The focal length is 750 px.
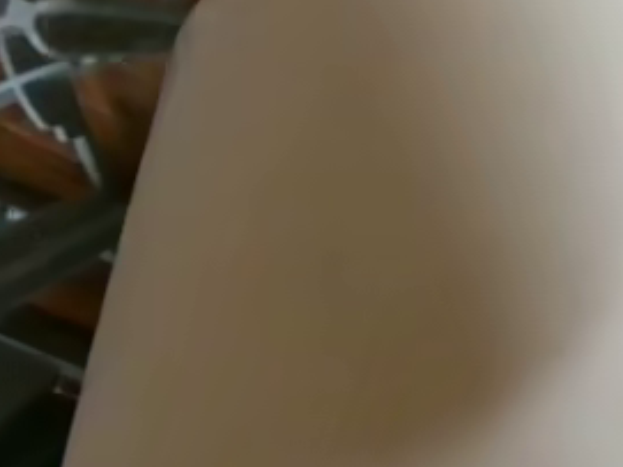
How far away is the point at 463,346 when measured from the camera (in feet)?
0.185

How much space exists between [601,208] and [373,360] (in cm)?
2.4

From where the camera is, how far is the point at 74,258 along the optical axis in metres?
0.172

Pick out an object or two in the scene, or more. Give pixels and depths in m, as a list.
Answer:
- cup [417,228]: 0.061 m

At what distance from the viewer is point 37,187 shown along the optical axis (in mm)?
218

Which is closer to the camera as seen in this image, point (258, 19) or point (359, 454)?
point (359, 454)

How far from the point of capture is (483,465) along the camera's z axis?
53 mm

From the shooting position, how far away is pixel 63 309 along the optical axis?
0.756 feet

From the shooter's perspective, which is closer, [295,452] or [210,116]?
[295,452]

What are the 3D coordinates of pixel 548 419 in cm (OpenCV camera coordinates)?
(1.8, 1.4, 5.5)

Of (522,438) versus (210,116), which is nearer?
(522,438)

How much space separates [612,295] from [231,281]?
32 millimetres

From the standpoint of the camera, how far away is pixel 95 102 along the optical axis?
0.214 metres

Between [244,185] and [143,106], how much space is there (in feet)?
0.499

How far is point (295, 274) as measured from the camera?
0.062 meters

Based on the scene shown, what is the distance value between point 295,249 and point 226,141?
0.052 feet

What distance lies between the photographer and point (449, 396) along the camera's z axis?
0.181 ft

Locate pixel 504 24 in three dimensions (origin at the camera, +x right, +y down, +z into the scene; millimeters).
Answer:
(18, -20, 69)
